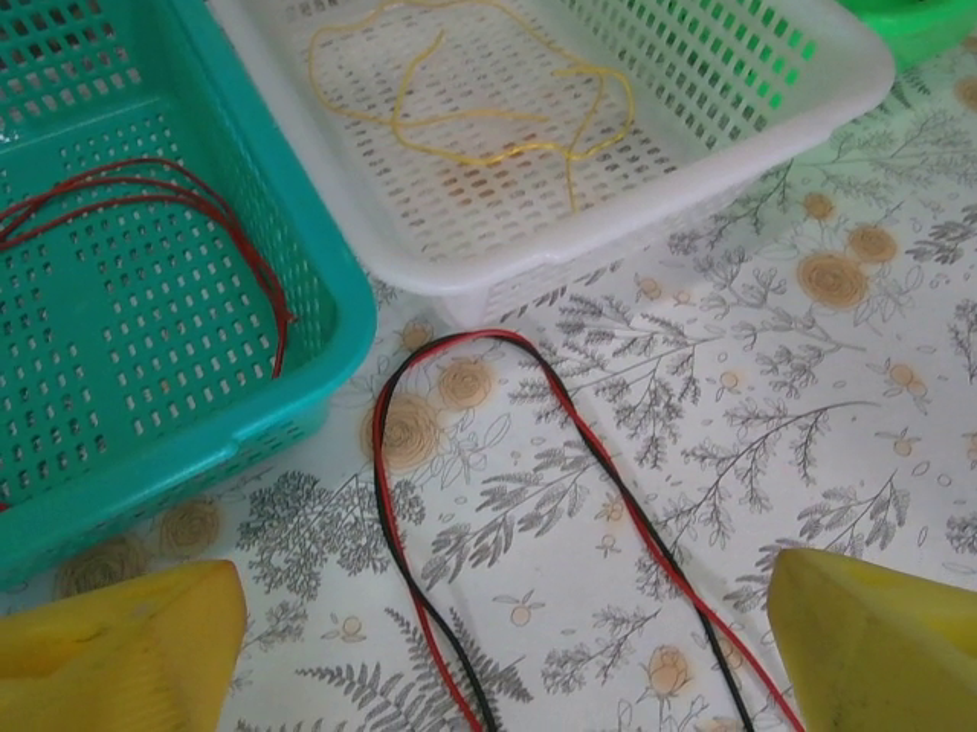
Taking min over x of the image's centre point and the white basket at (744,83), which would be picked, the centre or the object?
The centre
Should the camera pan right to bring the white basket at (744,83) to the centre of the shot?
Yes
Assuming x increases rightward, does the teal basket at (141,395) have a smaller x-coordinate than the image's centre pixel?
Yes
